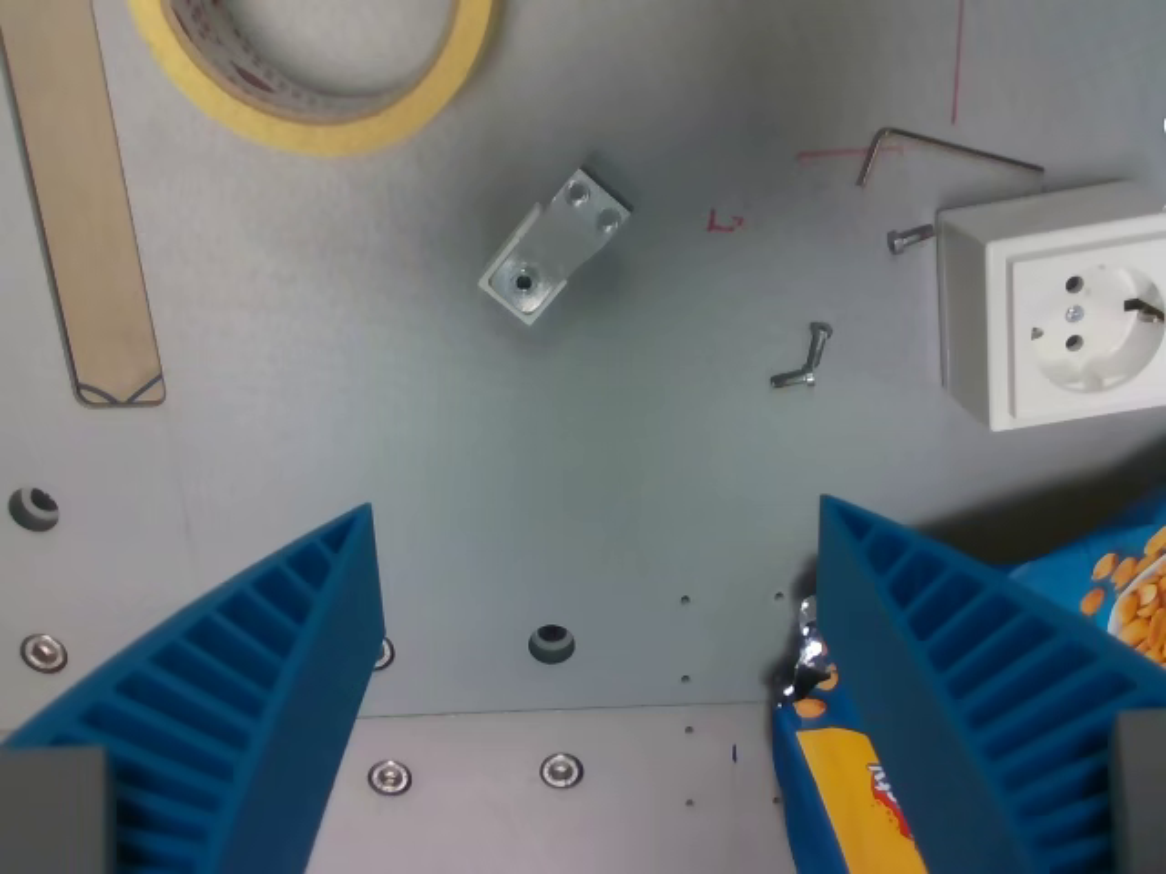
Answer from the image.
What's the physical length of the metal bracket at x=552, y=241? 5.0 cm
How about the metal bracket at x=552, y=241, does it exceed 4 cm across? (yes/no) No
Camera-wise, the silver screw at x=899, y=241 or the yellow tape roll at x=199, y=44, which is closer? The yellow tape roll
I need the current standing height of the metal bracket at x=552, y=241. 3.2 cm
